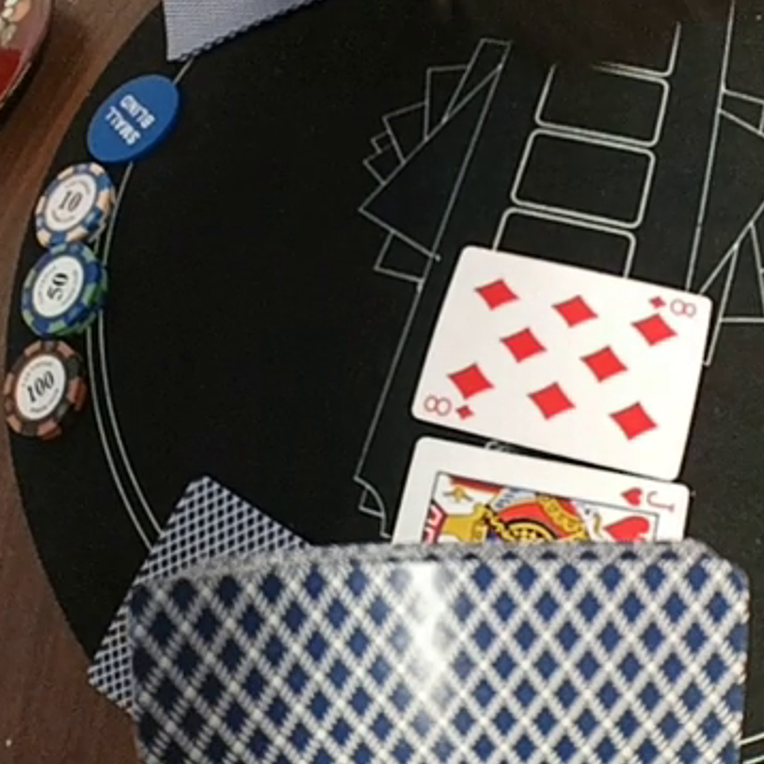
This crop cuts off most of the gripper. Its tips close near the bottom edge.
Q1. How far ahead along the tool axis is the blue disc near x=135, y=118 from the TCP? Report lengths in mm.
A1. 245 mm

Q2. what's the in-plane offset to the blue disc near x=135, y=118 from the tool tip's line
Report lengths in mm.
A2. left 145 mm, up 77 mm

